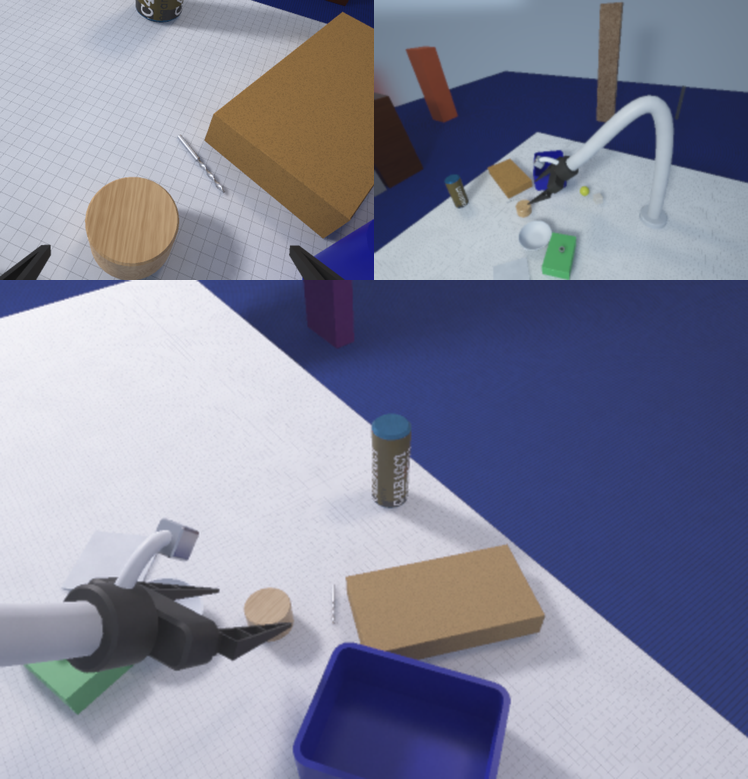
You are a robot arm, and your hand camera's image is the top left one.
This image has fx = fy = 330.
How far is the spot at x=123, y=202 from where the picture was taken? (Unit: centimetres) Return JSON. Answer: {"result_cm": 20.0}
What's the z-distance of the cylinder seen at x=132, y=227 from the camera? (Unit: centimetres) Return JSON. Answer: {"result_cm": 19.2}
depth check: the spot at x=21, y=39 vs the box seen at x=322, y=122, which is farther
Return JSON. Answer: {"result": "spot at x=21, y=39"}
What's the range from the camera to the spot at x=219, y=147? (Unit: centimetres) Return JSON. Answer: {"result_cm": 27.2}
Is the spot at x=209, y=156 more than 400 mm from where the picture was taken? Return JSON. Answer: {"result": false}
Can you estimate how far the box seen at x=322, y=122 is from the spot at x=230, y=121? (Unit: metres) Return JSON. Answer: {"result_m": 0.072}
